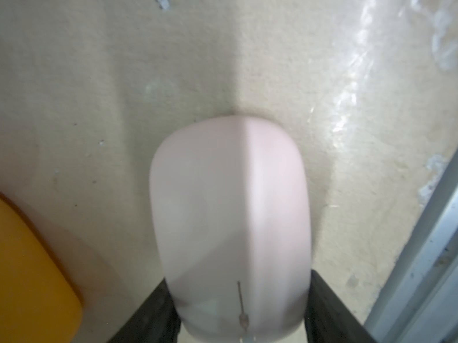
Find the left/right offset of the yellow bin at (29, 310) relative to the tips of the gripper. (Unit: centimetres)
left: 12
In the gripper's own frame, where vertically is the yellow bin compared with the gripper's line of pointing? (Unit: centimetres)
down: 3
